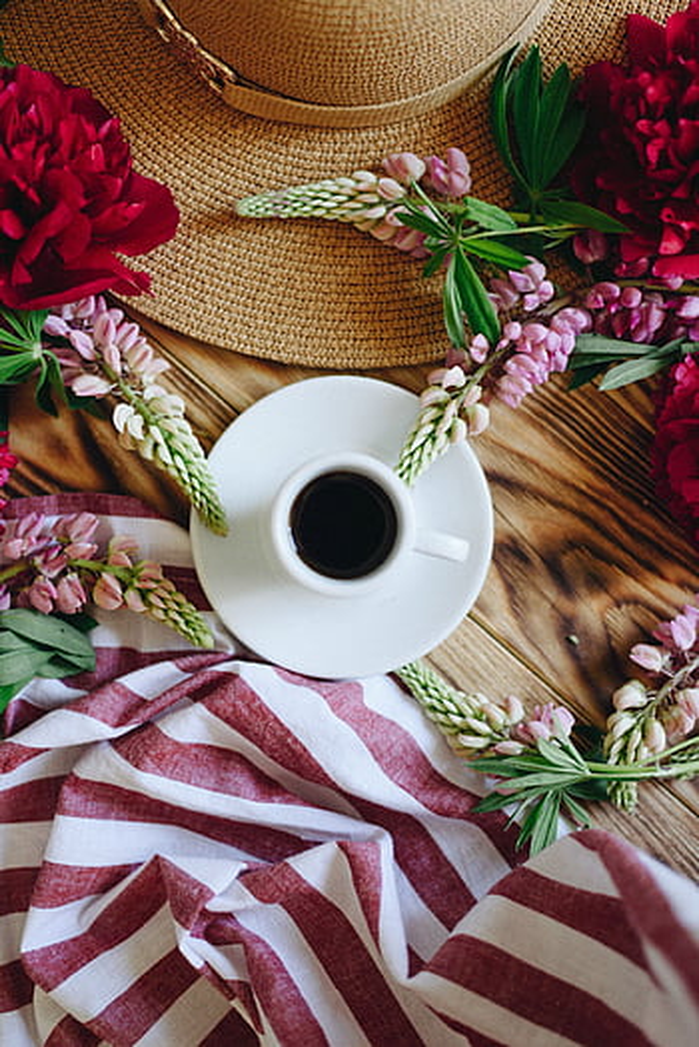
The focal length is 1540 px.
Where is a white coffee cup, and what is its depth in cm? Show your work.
Location: (350, 526)
Endpoints: (270, 514), (468, 544)
Span in the image = sqrt((468 - 270)^2 + (544 - 514)^2) = 200 px
True span ≈ 8.3 cm
Depth = focal length * true span / span in the image = 1540 * 8.3 / 200 = 63.9 cm
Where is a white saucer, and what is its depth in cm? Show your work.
Location: (300, 608)
Endpoints: (292, 388), (384, 672)
Span in the image = sqrt((384 - 292)^2 + (672 - 388)^2) = 299 px
True span ≈ 12.8 cm
Depth = focal length * true span / span in the image = 1540 * 12.8 / 299 = 65.9 cm
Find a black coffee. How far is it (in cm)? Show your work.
Location: (344, 524)
Endpoints: (316, 476), (370, 572)
Span in the image = sqrt((370 - 316)^2 + (572 - 476)^2) = 110 px
True span ≈ 4.6 cm
Depth = focal length * true span / span in the image = 1540 * 4.6 / 110 = 64.4 cm
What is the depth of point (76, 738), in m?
0.665
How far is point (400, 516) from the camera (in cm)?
62.7
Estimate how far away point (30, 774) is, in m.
0.683
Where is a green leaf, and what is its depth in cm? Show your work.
Location: (504, 114)
Endpoints: (506, 54), (516, 180)
Span in the image = sqrt((516 - 506)^2 + (180 - 54)^2) = 126 px
True span ≈ 5.2 cm
Depth = focal length * true span / span in the image = 1540 * 5.2 / 126 = 63.6 cm
